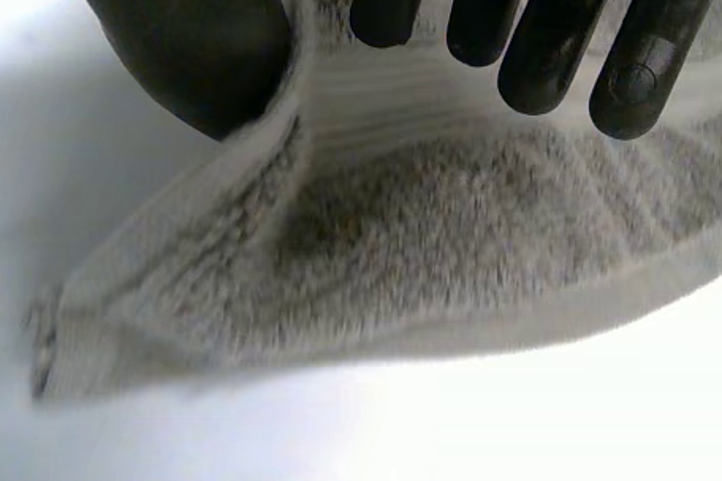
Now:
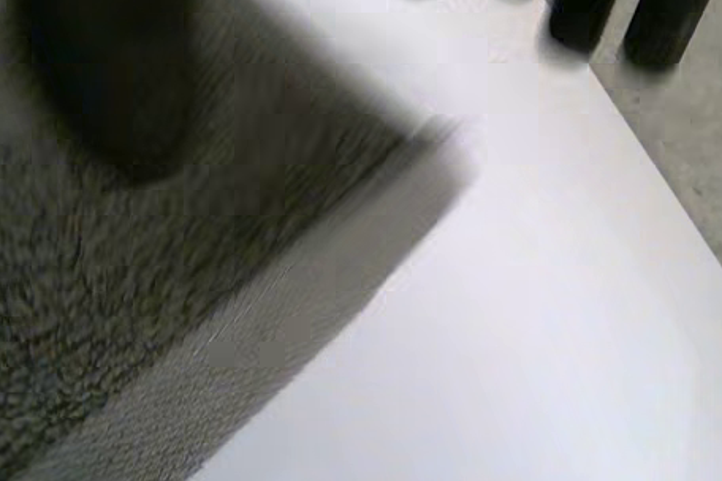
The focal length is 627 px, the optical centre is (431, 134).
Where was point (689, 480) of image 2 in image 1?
out of view
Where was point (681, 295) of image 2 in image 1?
out of view
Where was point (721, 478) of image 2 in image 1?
out of view
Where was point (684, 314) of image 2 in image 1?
out of view
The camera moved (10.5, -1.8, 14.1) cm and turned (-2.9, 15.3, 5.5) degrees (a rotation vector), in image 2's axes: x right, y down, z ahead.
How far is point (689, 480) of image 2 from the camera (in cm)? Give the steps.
In image 1: out of view, so can't triangulate
Depth by eye ≈ 29.3 cm
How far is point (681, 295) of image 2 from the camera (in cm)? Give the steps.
In image 1: out of view, so can't triangulate
Depth by eye ≈ 41.6 cm
